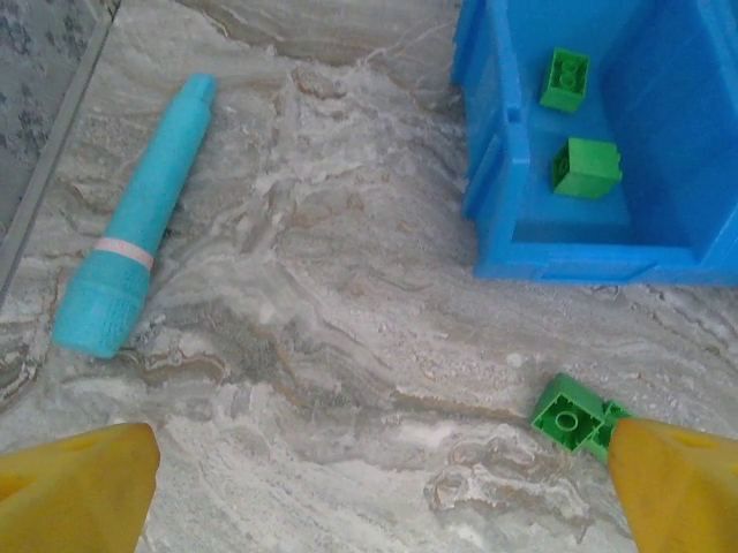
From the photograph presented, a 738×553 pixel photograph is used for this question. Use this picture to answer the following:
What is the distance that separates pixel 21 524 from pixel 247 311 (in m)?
0.261

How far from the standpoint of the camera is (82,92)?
397 mm

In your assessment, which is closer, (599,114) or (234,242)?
(234,242)

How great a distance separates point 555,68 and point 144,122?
356 mm

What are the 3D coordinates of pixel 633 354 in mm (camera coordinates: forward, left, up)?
(324, -187, -56)

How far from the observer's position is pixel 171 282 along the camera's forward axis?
32.2 cm

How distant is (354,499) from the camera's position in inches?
10.98

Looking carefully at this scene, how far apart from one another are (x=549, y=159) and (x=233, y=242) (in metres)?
0.265

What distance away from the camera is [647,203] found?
0.343 metres

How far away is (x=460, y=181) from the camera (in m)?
0.368

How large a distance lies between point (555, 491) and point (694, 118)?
26.3 centimetres

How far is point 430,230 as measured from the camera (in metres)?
0.350

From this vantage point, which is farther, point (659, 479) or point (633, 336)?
point (633, 336)

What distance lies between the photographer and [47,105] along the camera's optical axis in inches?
16.28

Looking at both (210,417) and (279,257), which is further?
(279,257)

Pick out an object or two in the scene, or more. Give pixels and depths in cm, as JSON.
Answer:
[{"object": "green lego", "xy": [573, 417], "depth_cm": 28.4}]

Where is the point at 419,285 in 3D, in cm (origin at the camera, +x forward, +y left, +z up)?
(33.4, -3.3, -0.6)

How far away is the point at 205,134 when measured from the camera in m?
0.370
